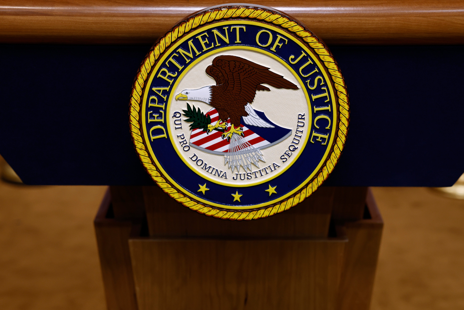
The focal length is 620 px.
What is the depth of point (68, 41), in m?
1.040
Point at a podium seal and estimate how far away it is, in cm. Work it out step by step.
Pixel: (239, 112)
Opposite edges: (129, 112), (348, 110)
Span in pixels = √((348 − 129)² + (112 − 110)²) = 219 px
Physical span ≈ 36.4 cm
Depth = focal length × physical span / span in pixels = 620 × 36.4 / 219 = 103.1 cm
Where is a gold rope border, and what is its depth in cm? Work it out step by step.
Pixel: (242, 15)
Opposite edges: (131, 100), (348, 115)
Span in pixels = √((348 − 131)² + (115 − 100)²) = 218 px
Physical span ≈ 35.6 cm
Depth = focal length × physical span / span in pixels = 620 × 35.6 / 218 = 101.2 cm
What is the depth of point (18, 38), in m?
1.038
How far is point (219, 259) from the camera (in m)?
1.298
